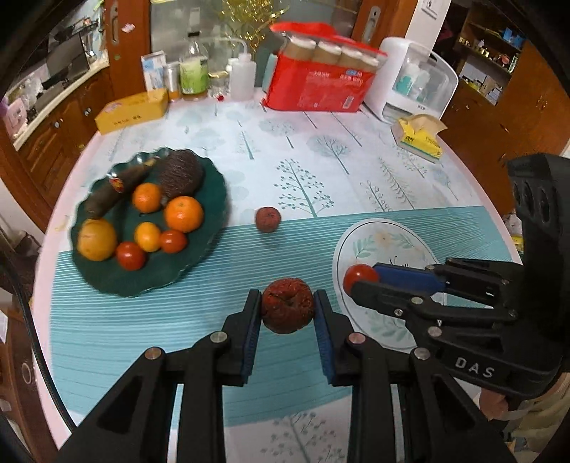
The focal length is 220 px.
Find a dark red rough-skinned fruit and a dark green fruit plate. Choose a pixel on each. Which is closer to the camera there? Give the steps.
Dark red rough-skinned fruit: at (288, 307), depth ≈ 10.4 cm
Dark green fruit plate: at (161, 270), depth ≈ 21.1 cm
Comparison: 10.4 < 21.1
Closer: dark red rough-skinned fruit
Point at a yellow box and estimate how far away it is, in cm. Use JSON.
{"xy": [145, 107], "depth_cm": 35.0}
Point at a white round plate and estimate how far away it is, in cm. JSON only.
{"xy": [371, 242], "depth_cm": 29.5}
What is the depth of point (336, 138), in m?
0.428
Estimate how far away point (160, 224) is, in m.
0.246
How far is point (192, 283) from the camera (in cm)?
22.4
